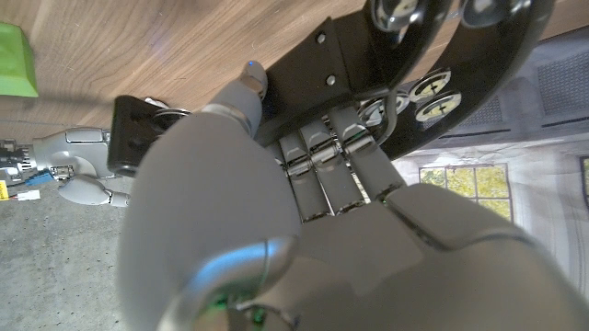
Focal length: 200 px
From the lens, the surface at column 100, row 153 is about 36 cm away.
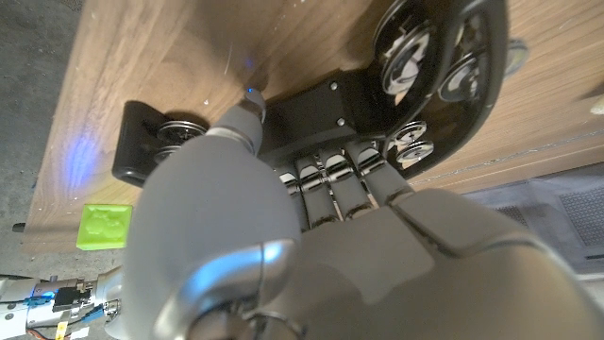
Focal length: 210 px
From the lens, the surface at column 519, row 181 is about 52 cm away.
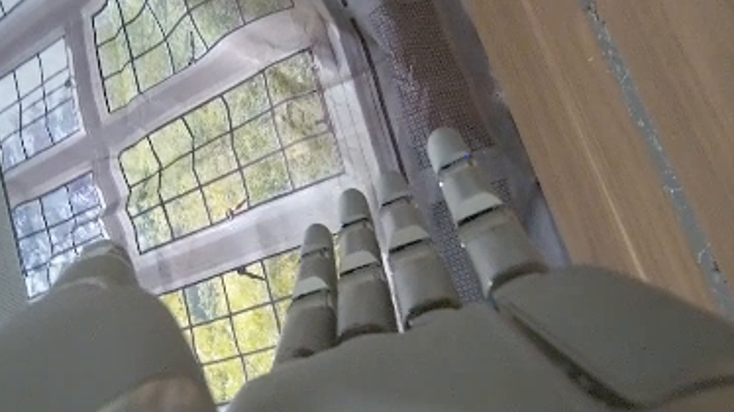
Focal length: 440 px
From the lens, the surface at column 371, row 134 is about 57 cm away.
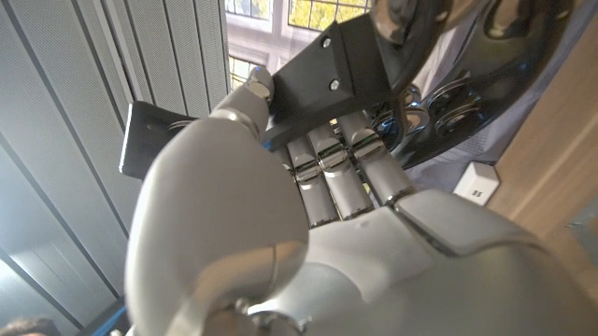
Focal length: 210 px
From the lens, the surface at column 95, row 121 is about 111 cm away.
